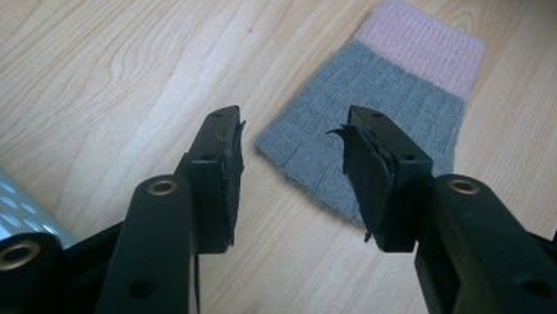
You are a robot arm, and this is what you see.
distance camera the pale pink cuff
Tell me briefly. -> About 21.9 centimeters from the camera.
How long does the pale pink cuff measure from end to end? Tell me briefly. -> Approximately 8.2 centimeters.
